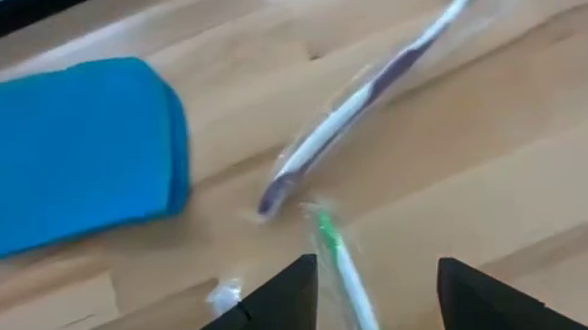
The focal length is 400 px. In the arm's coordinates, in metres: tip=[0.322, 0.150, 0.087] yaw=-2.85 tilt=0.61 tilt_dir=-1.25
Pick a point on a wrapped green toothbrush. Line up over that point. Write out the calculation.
Wrapped green toothbrush: at (351, 290)
Spot straight below the gripper: (368, 287)
Error right in the picture: about -0.008 m
Error up in the picture: about -0.002 m
Picture right, in the arm's axes = (cos(yaw), sin(yaw)) = (cos(-2.85), sin(-2.85)) = (-0.958, -0.287)
Picture up, in the arm's axes = (-sin(yaw), cos(yaw)) = (0.287, -0.958)
Move = error right * picture right + error up * picture up = -0.008 * (-0.958, -0.287) + (-0.002) * (0.287, -0.958) = (0.007, 0.004) m
Target = tip + move = (0.322, 0.150) + (0.007, 0.004) = (0.329, 0.154) m
Length of the move = sqrt(0.007^2 + 0.004^2) = 0.008 m
Lined up before the move (within 0.02 m)? 0.008 < 0.02, so yes
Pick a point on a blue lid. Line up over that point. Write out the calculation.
Blue lid: at (60, 152)
Spot straight below the gripper: (368, 287)
Error right in the picture: about -0.162 m
Error up in the picture: about 0.070 m
Picture right, in the arm's axes = (cos(yaw), sin(yaw)) = (cos(-2.85), sin(-2.85)) = (-0.958, -0.287)
Picture up, in the arm's axes = (-sin(yaw), cos(yaw)) = (0.287, -0.958)
Move = error right * picture right + error up * picture up = -0.162 * (-0.958, -0.287) + 0.070 * (0.287, -0.958) = (0.175, -0.021) m
Target = tip + move = (0.322, 0.150) + (0.175, -0.021) = (0.497, 0.129) m
Length of the move = sqrt(0.175^2 + (-0.021)^2) = 0.176 m
Lined up before the move (within 0.02 m)? 0.176 >= 0.02, so no
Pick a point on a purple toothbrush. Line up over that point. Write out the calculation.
Purple toothbrush: at (357, 103)
Spot straight below the gripper: (368, 287)
Error right in the picture: about -0.004 m
Error up in the picture: about 0.088 m
Picture right, in the arm's axes = (cos(yaw), sin(yaw)) = (cos(-2.85), sin(-2.85)) = (-0.958, -0.287)
Picture up, in the arm's axes = (-sin(yaw), cos(yaw)) = (0.287, -0.958)
Move = error right * picture right + error up * picture up = -0.004 * (-0.958, -0.287) + 0.088 * (0.287, -0.958) = (0.029, -0.083) m
Target = tip + move = (0.322, 0.150) + (0.029, -0.083) = (0.351, 0.067) m
Length of the move = sqrt(0.029^2 + (-0.083)^2) = 0.088 m
Lined up before the move (within 0.02 m)? 0.088 >= 0.02, so no
